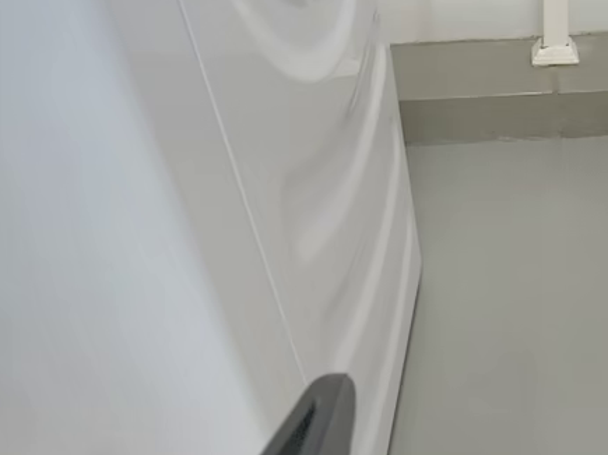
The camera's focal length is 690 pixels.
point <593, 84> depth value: 87 cm
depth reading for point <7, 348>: 31 cm
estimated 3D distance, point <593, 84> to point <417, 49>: 27 cm
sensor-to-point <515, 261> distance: 70 cm
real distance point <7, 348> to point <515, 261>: 52 cm
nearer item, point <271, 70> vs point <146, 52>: point <146, 52>
